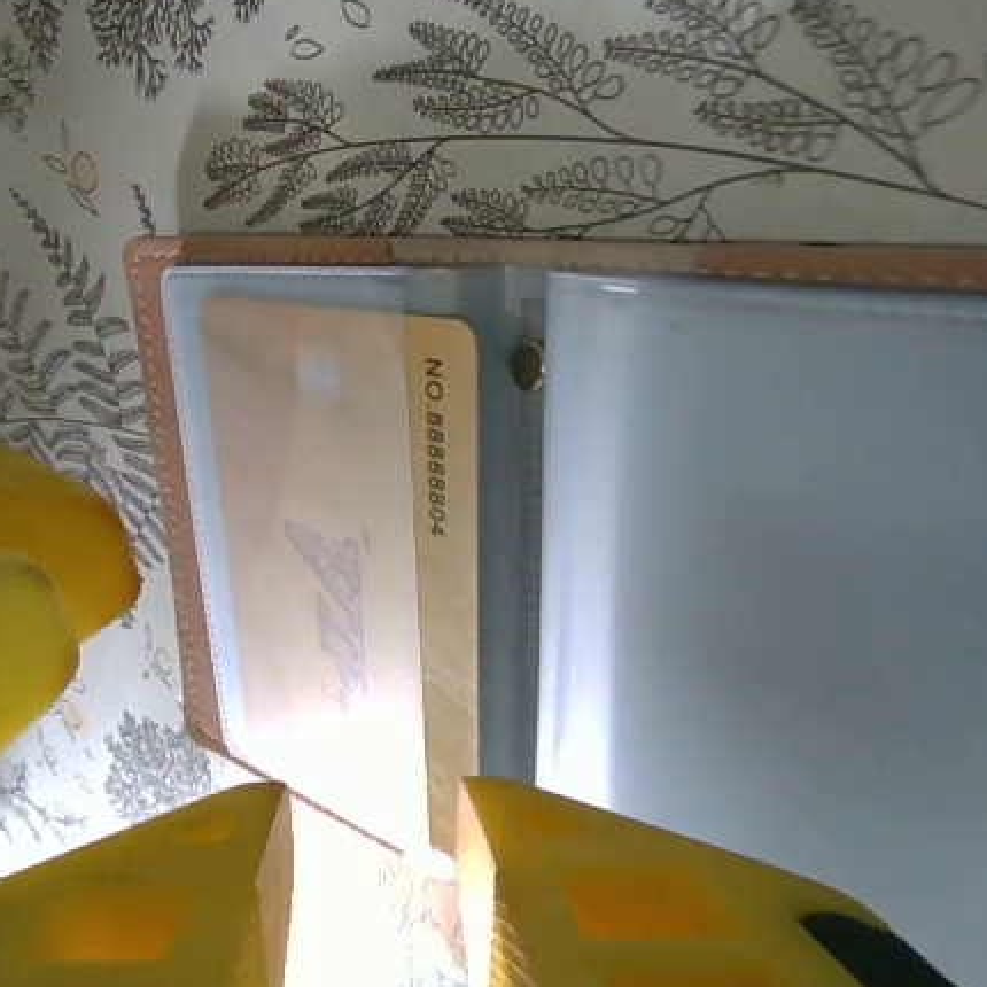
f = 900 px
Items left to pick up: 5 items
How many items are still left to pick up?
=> There are 5 items left to pick up.
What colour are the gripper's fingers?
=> Yellow and orange
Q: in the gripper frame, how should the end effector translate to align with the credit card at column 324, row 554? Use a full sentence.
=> For a straight-on approach to the credit card at column 324, row 554, shift the end effector 0.007 m to the left and 0.002 m up.
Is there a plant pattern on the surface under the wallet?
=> Yes, the surface is decorated with drawings of branches and leaves.
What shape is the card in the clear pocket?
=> The card is a rectangle with rounded corners.
